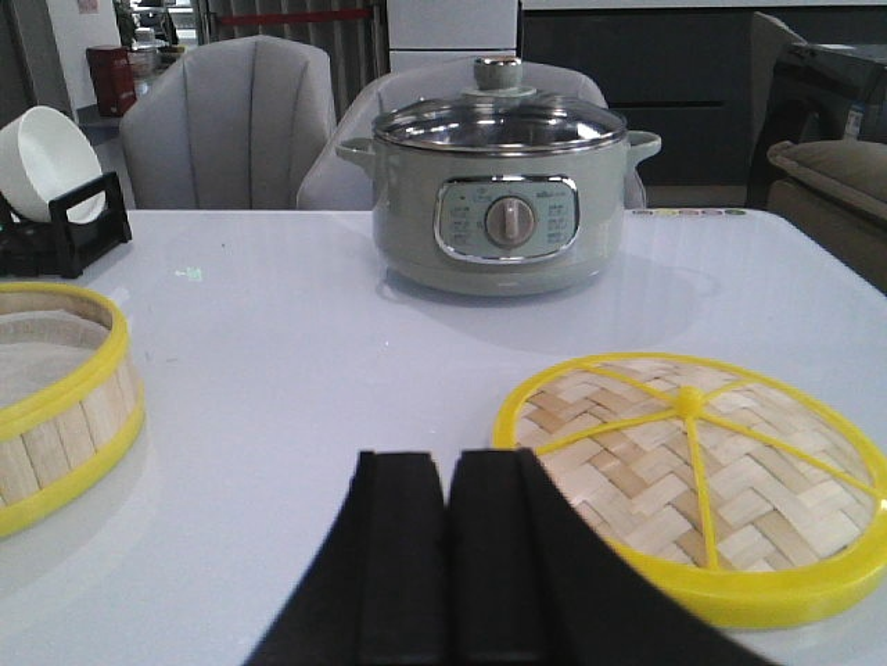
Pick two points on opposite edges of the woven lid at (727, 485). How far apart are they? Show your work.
Actual span ≈ 20.9 cm
Opposite edges: (562, 365), (856, 578)
Span in the image = √((856 − 562)² + (578 − 365)²) = 363 px
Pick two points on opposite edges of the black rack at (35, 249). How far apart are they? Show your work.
Actual span ≈ 7.8 cm
Opposite edges: (54, 199), (70, 278)
Span in the image = √((70 − 54)² + (278 − 199)²) = 81 px
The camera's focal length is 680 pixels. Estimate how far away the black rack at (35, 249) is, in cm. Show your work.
Distance = focal length × actual span / span in the image = 680 × 7.8 / 81 = 65.5 cm
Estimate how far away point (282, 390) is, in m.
0.492
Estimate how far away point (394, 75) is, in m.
1.020
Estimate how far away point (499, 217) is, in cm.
55.6
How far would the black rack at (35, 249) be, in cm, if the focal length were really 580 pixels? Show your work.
Distance = focal length × actual span / span in the image = 580 × 7.8 / 81 = 55.9 cm
